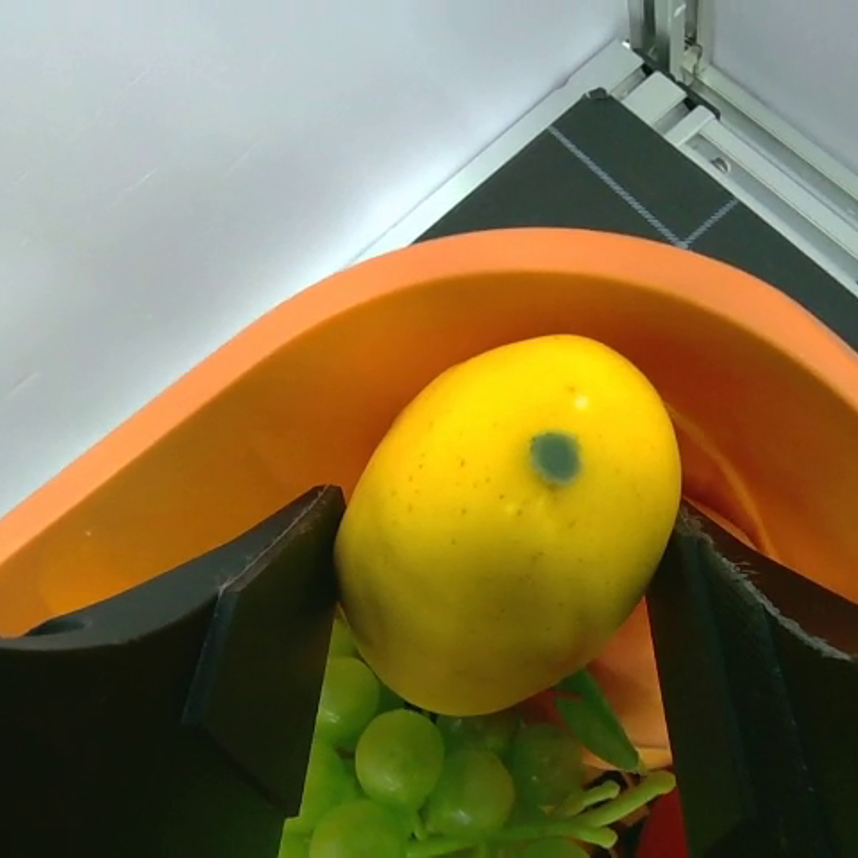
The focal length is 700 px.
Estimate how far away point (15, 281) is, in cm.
23.9
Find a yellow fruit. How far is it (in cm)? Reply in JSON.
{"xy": [513, 508], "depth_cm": 9.6}
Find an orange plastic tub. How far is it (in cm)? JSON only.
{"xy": [808, 454], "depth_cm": 12.3}
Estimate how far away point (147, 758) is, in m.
0.07
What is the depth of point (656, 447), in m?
0.10
